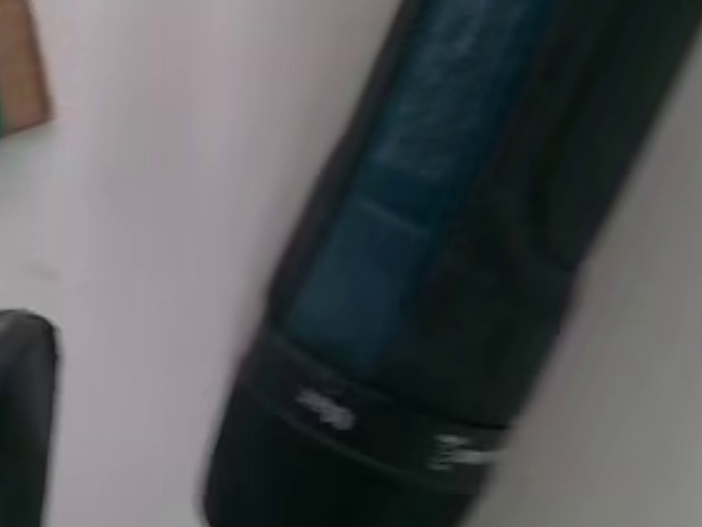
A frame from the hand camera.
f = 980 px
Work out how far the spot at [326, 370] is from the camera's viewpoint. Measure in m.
~0.125 meters
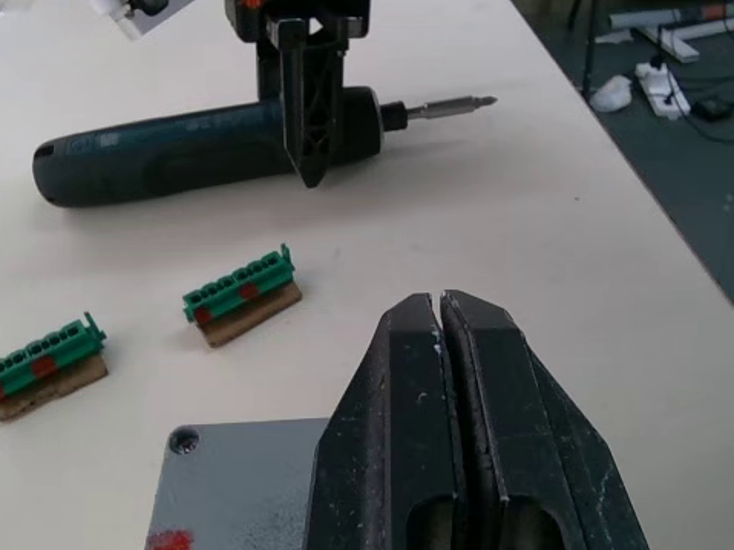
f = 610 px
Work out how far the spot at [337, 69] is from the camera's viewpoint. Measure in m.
~0.252 meters
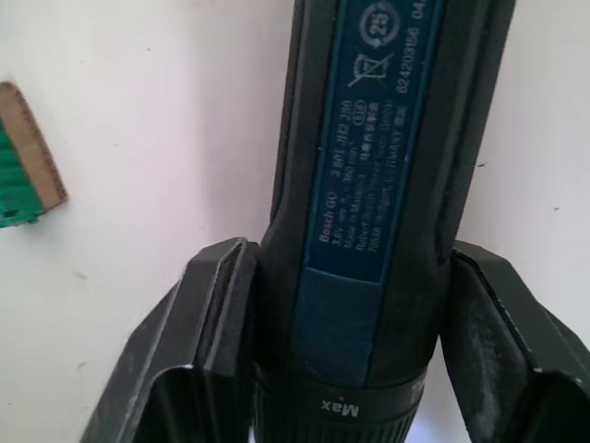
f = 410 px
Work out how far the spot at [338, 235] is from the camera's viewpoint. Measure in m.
~0.068 meters
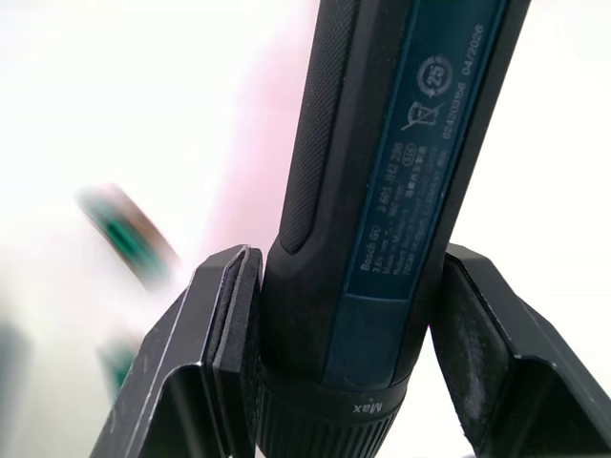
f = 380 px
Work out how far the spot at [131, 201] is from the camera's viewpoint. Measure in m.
~0.226 meters
